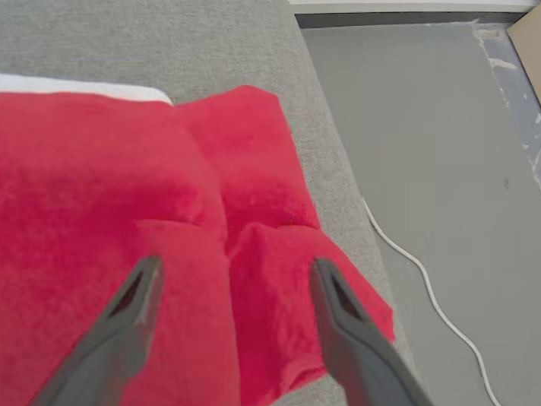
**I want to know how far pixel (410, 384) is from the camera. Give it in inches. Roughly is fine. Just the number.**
3

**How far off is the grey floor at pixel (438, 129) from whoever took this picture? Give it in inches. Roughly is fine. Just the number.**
32

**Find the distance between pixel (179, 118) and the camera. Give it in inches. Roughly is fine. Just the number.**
8

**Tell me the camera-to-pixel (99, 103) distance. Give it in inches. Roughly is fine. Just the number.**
8

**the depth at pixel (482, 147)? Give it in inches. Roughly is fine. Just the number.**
32

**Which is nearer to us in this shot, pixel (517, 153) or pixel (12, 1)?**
pixel (12, 1)

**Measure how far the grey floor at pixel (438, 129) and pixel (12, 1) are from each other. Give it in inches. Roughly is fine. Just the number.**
30

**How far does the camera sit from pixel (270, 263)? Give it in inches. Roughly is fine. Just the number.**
8

